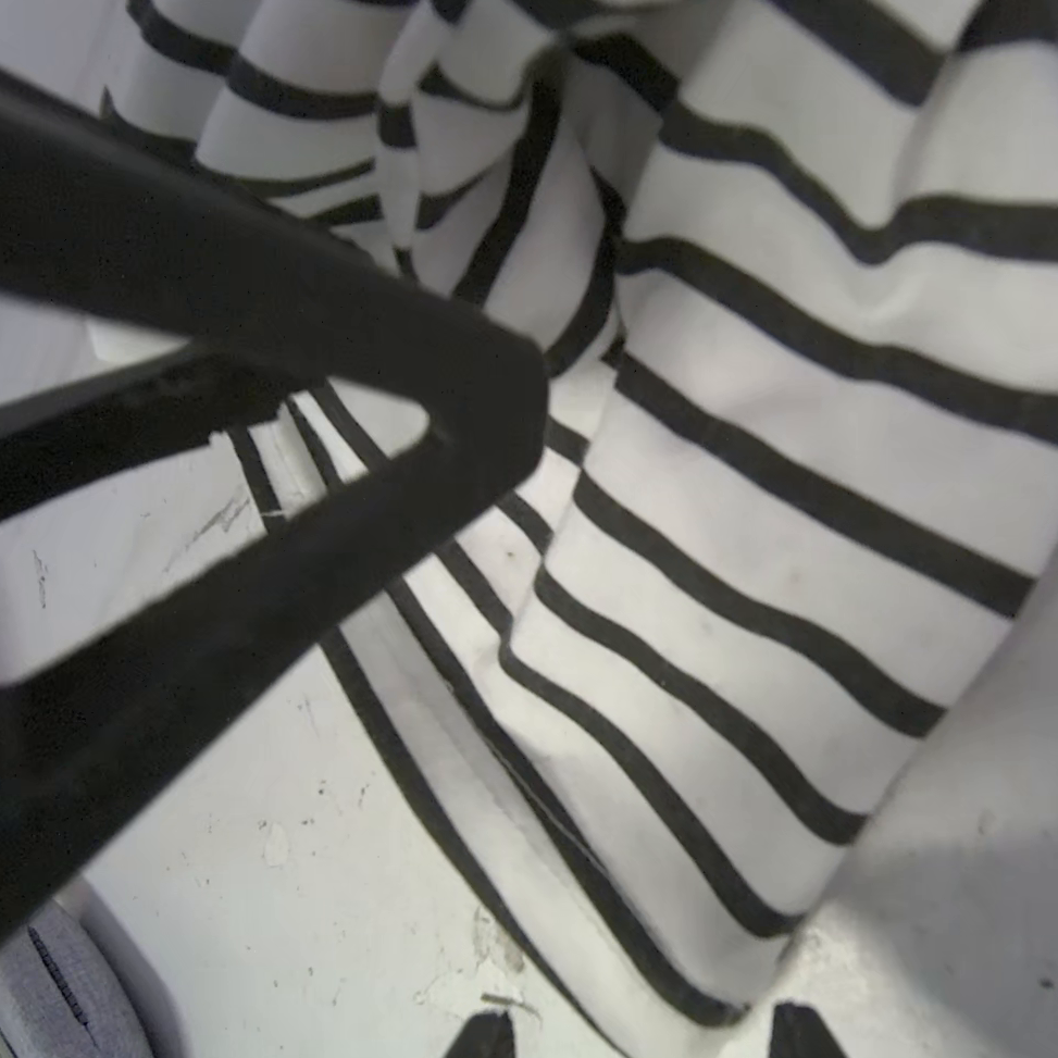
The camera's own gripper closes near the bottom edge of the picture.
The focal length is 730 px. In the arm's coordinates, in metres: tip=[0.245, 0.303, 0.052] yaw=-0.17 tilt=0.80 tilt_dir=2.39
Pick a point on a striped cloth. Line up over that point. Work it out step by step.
Striped cloth: at (795, 215)
Going straight down, the gripper lands at: (739, 965)
Error right in the image ≈ 0.013 m
Error up in the image ≈ 0.100 m
Image right, in the arm's axes = (cos(yaw), sin(yaw)) = (cos(-0.17), sin(-0.17)) = (0.986, -0.169)
Image up, in the arm's axes = (-sin(yaw), cos(yaw)) = (0.169, 0.986)
Move = error right × image right + error up × image up = 0.013 × (0.986, -0.169) + 0.100 × (0.169, 0.986) = (0.030, 0.096) m
New position = tip + move = (0.245, 0.303) + (0.030, 0.096) = (0.275, 0.399) m
Length of the move = √(0.030² + 0.096²) = 0.101 m
Lined up before moving (within 0.02 m)? 0.101 ≥ 0.02, so no
